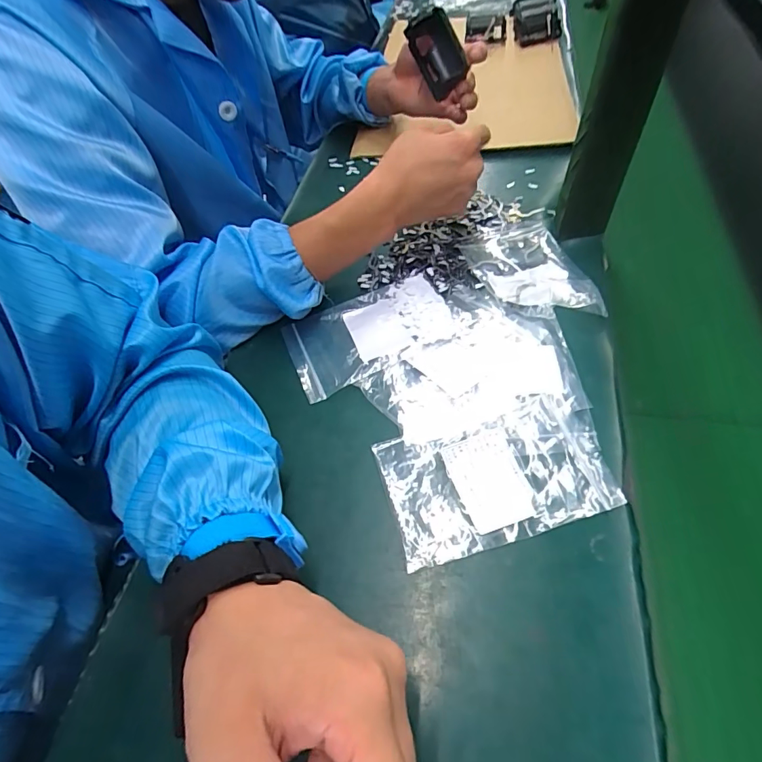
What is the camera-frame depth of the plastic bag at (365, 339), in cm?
42.5
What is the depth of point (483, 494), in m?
0.323
